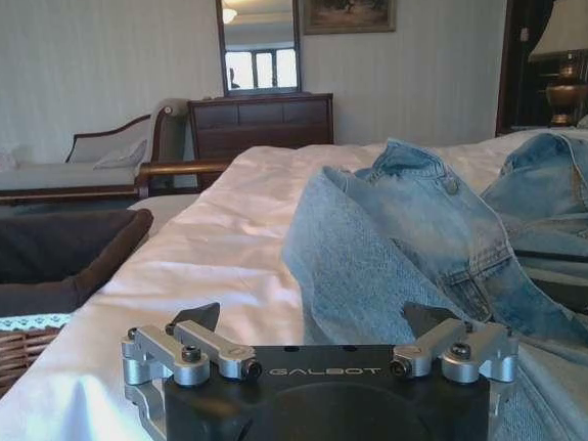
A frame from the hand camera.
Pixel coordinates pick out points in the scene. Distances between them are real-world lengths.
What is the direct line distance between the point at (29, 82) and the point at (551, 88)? About 13.4 ft
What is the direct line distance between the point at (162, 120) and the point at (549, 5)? About 10.5 ft
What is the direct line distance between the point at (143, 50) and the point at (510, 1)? About 10.3 ft
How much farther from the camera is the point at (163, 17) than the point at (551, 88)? About 3.2 ft
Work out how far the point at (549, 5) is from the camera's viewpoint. About 10.5 ft
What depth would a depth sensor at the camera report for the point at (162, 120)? About 9.7 ft
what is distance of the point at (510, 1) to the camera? About 10.9 ft
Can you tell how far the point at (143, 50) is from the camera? About 11.4 ft
